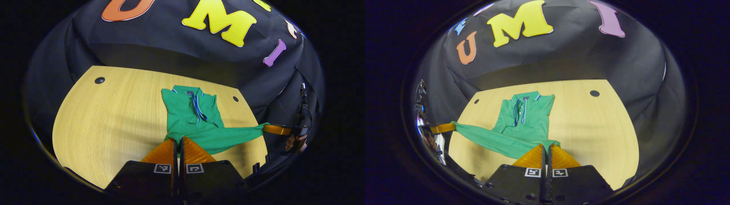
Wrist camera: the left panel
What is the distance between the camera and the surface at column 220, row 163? Roughly 2.1 inches from the viewpoint.
